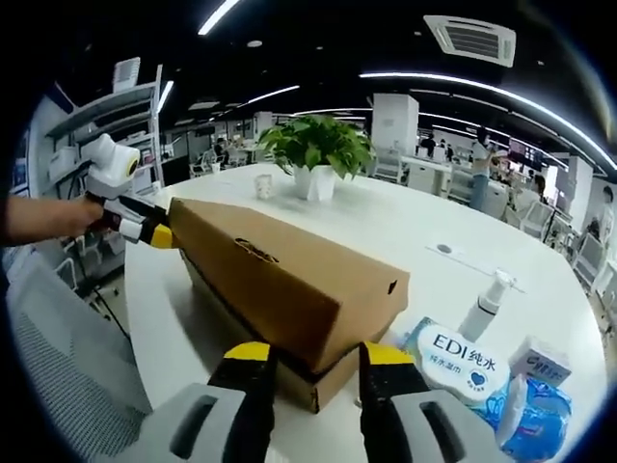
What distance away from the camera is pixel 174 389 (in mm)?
146

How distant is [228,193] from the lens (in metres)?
0.80

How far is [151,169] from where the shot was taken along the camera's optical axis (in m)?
1.59

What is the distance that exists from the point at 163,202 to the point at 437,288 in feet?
3.69

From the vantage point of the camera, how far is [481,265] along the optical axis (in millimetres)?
369

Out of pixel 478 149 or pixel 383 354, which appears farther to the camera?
pixel 478 149

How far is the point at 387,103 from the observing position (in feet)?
13.64

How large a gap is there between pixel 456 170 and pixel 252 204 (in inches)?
114.57

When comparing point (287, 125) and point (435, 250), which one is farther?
point (287, 125)

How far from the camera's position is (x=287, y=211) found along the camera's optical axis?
1.965 ft

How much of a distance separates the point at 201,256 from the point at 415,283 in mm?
324

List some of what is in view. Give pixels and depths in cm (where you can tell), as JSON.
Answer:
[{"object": "paper cup", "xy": [263, 186], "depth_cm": 69.7}, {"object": "spray bottle", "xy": [487, 299], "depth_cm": 15.9}, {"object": "wet wipes pack", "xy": [453, 361], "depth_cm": 13.0}, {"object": "potted plant", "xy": [313, 149], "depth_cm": 52.1}, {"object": "blue tissue pack", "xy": [536, 415]}]

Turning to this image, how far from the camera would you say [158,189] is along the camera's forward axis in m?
1.01

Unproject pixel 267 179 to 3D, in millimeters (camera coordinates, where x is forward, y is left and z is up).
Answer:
(695, 185, 248)

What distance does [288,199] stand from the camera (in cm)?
71.4

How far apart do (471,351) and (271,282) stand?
7.46 inches

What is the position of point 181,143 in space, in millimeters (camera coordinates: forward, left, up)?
(4687, 4286, 3294)

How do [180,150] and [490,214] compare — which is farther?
[180,150]
